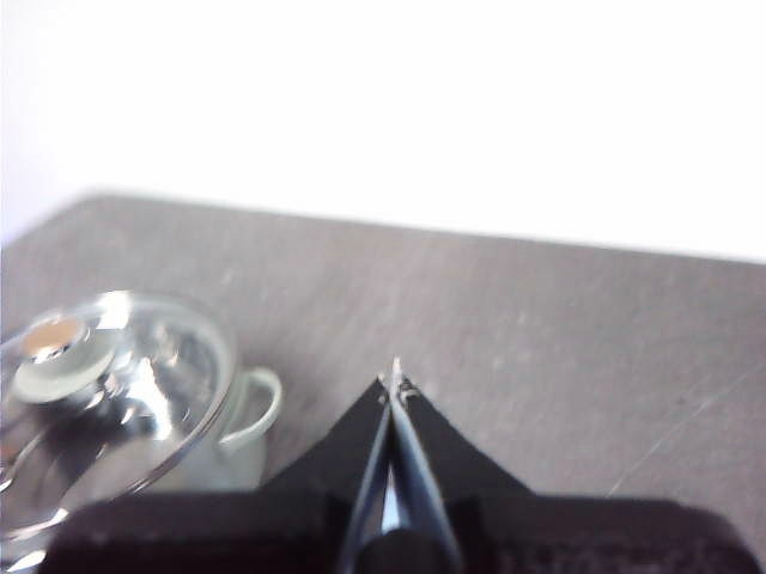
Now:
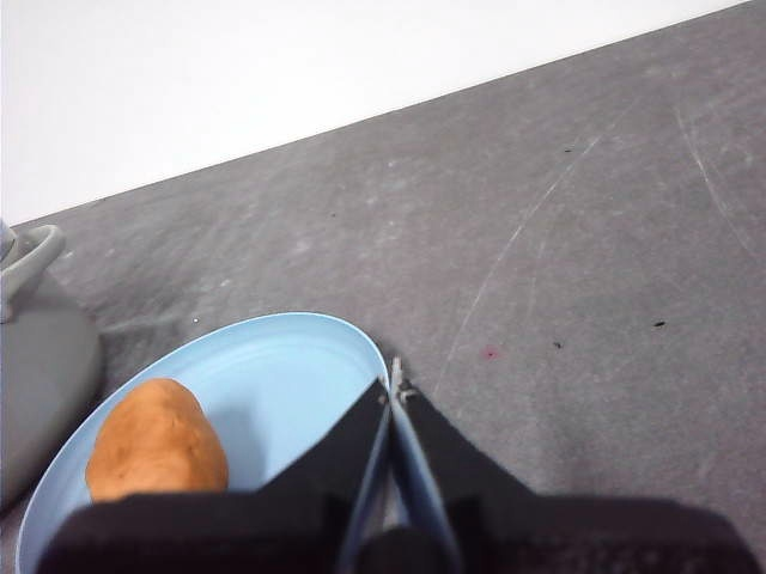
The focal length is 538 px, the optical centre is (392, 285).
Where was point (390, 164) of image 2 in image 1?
[523, 320]
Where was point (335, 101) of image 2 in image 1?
[488, 210]
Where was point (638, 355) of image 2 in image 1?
out of view
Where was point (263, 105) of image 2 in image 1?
[423, 191]
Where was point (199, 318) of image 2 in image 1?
hidden
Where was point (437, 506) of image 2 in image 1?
on the gripper
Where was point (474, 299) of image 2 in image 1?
hidden
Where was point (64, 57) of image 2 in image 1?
[269, 95]
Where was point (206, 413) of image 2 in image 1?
hidden
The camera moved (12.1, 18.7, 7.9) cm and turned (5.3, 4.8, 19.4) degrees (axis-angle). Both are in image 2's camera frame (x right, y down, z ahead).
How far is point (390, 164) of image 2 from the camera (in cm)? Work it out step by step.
Match in image 1: (523, 320)
Lens distortion: small
Without the rotation = (523, 320) rotated by (-5.3, -4.8, -19.4) degrees = (490, 331)
Parallax in y = 331 - 164 = 167 px
Pixels from centre = 331 - 285 = 46 px
Depth = (focal length * move down - pixels from centre * move ahead) / parallax = (538 * 18.7 - 46 * 7.9) / 167 = (10060.6 - 363.4) / 167 = 9697.2 / 167 = 58.1 cm
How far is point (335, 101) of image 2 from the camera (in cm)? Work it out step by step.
Match in image 1: (488, 210)
Lens distortion: small
Without the rotation = (488, 210) rotated by (-5.3, -4.8, -19.4) degrees = (421, 240)
Parallax in y = 240 - 101 = 139 px
Pixels from centre = 240 - 285 = -45 px
Depth = (focal length * move down - pixels from centre * move ahead) / parallax = (538 * 18.7 - (-45) * 7.9) / 139 = (10060.6 - (-355.5)) / 139 = 10416.1 / 139 = 74.9 cm
